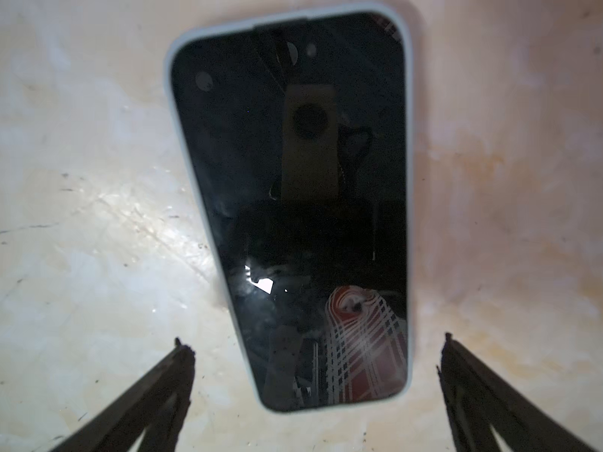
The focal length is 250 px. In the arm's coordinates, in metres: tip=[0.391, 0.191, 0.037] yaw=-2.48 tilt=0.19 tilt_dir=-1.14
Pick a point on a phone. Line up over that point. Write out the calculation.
Phone: pixel (290, 96)
Where the gripper would land: (311, 325)
Error right in the picture: about -0.007 m
Error up in the picture: about 0.088 m
Picture right, in the arm's axes = (cos(yaw), sin(yaw)) = (cos(-2.48), sin(-2.48)) = (-0.789, -0.614)
Picture up, in the arm's axes = (-sin(yaw), cos(yaw)) = (0.614, -0.789)
Move = error right * picture right + error up * picture up = -0.007 * (-0.789, -0.614) + 0.088 * (0.614, -0.789) = (0.060, -0.065) m
New position = tip + move = (0.391, 0.191) + (0.060, -0.065) = (0.451, 0.126) m
Length of the move = sqrt(0.060^2 + (-0.065)^2) = 0.088 m
Lined up to begin with (within 0.02 m)? 0.088 >= 0.02, so no
